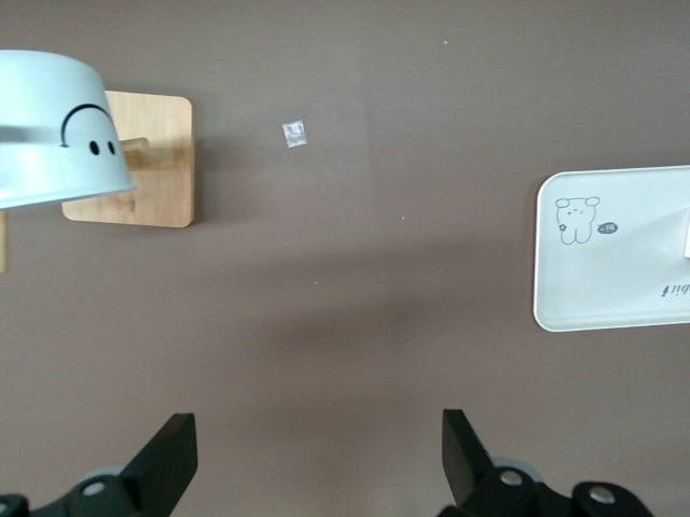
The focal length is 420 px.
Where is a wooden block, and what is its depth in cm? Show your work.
Pixel: (154, 124)
Edges: (127, 222), (136, 94)
Apparent span = √((136 − 127)² + (222 − 94)²) = 128 px
True span ≈ 16.0 cm
Distance from the camera = focal length × true span ÷ apparent span = 420 × 16.0 ÷ 128 = 52.5 cm
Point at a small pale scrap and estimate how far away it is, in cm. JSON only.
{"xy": [295, 137], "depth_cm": 52.7}
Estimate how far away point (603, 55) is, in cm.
51.9
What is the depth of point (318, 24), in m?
0.502
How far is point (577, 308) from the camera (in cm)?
57.9
